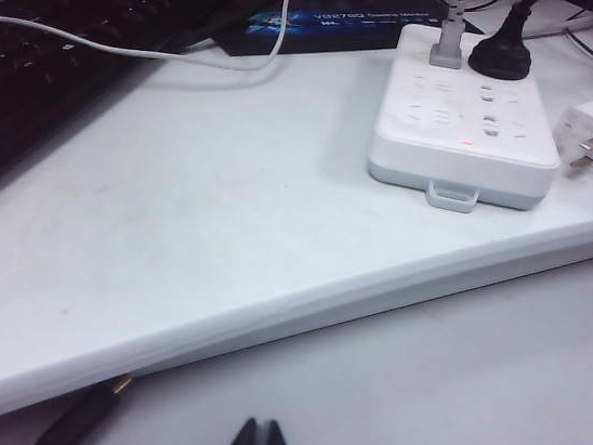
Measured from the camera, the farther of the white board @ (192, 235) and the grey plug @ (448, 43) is the grey plug.
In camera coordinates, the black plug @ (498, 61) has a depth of 11.7 in.
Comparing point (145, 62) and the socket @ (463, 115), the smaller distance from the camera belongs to the socket @ (463, 115).
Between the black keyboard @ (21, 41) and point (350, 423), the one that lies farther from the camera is the black keyboard @ (21, 41).
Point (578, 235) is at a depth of 9.3 in.
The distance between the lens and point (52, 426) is 7.0 in.
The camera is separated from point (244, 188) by 9.4 in.
